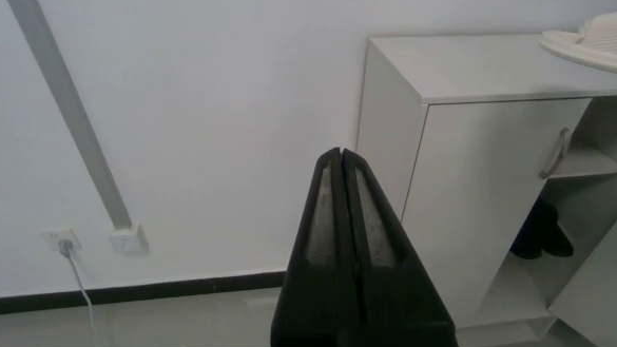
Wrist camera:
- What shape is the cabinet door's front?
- The door's front is a flat rectangle.
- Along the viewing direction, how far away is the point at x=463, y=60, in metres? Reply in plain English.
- Measured from the camera, the point at x=463, y=60 is 0.509 m away.
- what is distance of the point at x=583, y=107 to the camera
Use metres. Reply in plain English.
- The point at x=583, y=107 sits 0.458 m from the camera.
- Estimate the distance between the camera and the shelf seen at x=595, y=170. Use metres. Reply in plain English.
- The shelf seen at x=595, y=170 appears at a camera distance of 0.617 m.
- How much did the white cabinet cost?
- Can't tell from the photo.
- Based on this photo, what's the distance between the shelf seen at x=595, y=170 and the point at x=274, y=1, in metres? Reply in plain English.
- A straight line from the shelf seen at x=595, y=170 to the point at x=274, y=1 would be 0.645 m long.
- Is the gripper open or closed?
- It looks closed, or nearly so.
